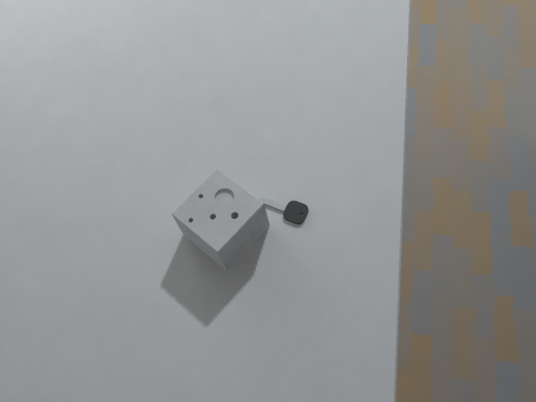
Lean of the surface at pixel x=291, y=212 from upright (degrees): 90 degrees
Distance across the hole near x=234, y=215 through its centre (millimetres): 7 millimeters
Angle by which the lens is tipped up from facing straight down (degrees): 28 degrees
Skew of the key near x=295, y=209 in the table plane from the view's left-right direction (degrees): 26 degrees
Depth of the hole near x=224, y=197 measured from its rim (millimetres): 3 millimeters
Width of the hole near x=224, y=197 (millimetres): 20 millimeters
